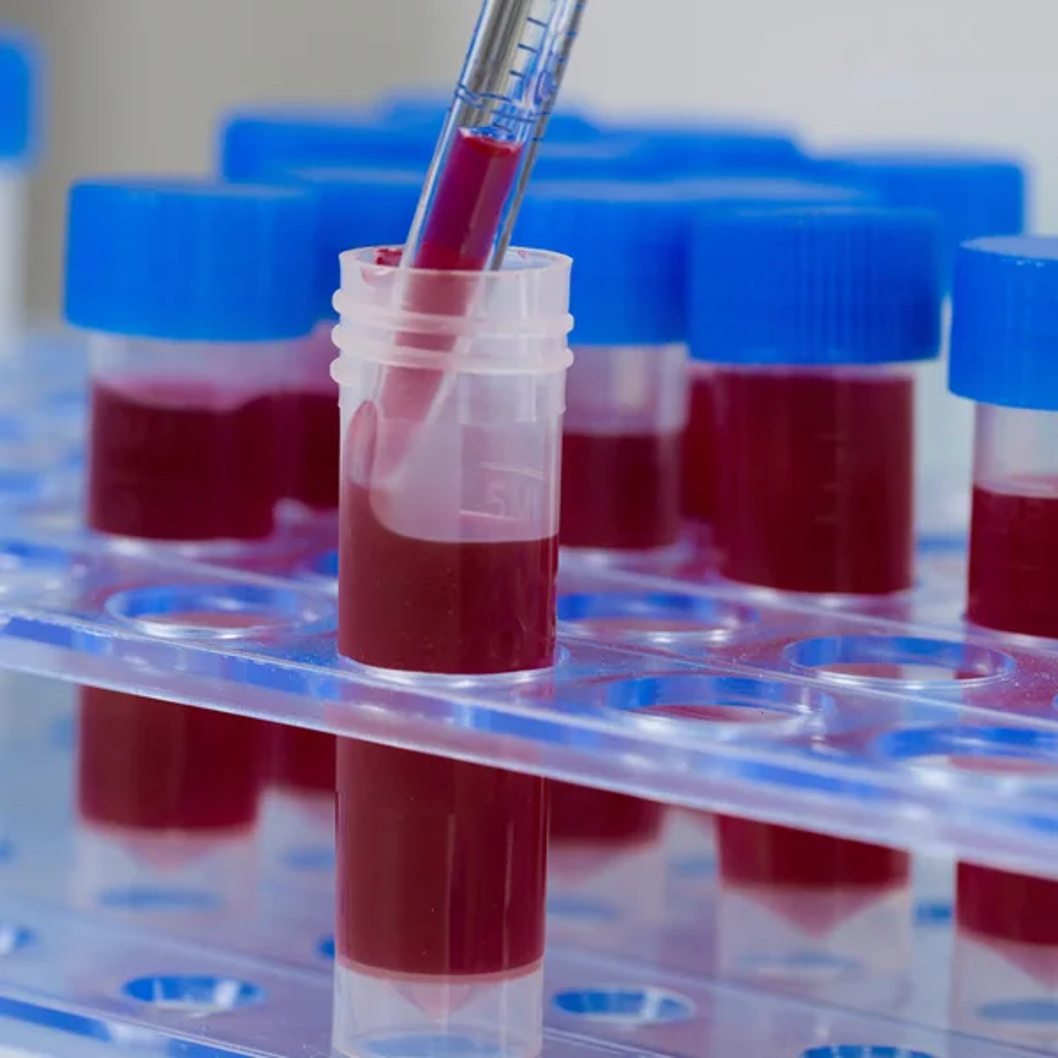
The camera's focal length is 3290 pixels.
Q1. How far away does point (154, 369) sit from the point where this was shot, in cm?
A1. Estimated at 25.2 cm.

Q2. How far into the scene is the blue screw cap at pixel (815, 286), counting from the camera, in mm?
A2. That's 238 mm.

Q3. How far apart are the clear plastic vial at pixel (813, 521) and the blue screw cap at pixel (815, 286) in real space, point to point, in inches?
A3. I'd say 0.7 in.

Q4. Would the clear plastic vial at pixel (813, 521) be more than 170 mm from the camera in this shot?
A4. yep

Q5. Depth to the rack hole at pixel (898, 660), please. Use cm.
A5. Close to 23.1 cm.

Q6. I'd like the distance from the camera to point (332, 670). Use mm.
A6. 213 mm, roughly.

